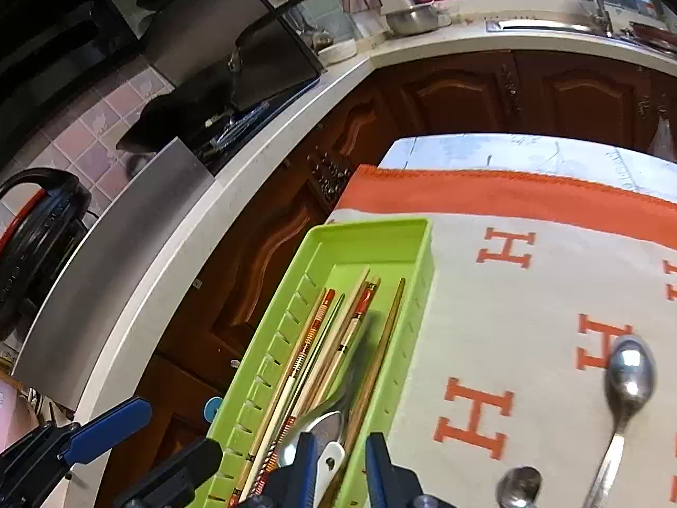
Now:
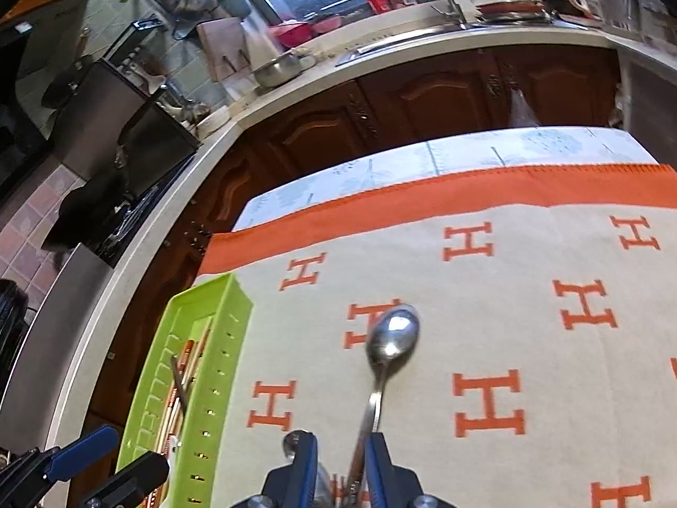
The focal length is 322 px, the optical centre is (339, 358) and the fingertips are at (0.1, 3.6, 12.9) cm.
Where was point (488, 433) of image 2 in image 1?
out of view
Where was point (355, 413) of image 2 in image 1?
[590, 456]
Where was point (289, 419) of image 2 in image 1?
[503, 444]
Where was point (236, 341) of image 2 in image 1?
[419, 313]
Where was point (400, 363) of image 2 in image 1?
[637, 408]
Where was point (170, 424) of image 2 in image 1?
[292, 402]
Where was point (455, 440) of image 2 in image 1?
[669, 504]
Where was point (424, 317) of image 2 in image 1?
[657, 359]
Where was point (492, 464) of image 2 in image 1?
out of view
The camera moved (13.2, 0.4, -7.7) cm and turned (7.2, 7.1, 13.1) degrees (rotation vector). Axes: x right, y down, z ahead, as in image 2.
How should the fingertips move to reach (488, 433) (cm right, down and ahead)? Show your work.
Same point in image 1: out of view, so can't triangulate
Depth by eye ≈ 18.4 cm
Right of the camera ≈ 9.4 cm
Down from the camera ≈ 4.8 cm
From the fingertips = (right, down, depth) - fingertips = (9.4, 4.8, 18.4) - (0.1, 3.6, 12.9) = (9.3, 1.2, 5.5) cm
Is that point where the fingertips would close? no
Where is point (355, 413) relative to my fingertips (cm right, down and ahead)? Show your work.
Same point in image 1: (590, 456)
Lens distortion: too large to triangulate
Depth by eye ≈ 23.4 cm
Right of the camera = (x - centre x) * depth / focal length = (355 - 339) * 23.4 / 322 = 1.2 cm
Down from the camera = (y - centre y) * depth / focal length = (413 - 358) * 23.4 / 322 = 4.0 cm
From the fingertips = (right, down, depth) - fingertips = (1.2, 4.0, 23.4) - (0.1, 3.6, 12.9) = (1.1, 0.4, 10.5) cm
Is that point where the fingertips would close? no
